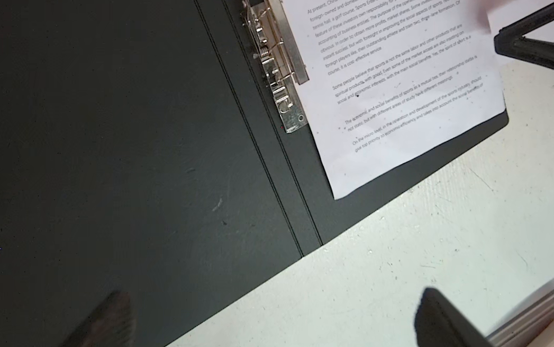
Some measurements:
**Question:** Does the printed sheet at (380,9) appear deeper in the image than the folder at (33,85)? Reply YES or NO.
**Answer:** YES.

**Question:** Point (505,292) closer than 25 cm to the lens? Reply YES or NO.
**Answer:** NO.

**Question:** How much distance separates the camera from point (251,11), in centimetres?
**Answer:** Around 25.5 cm.

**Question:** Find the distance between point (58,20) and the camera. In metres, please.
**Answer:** Around 0.224 m.

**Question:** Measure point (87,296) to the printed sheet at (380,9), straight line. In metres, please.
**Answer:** Around 0.322 m.

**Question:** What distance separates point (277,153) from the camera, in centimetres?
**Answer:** Around 30.2 cm.

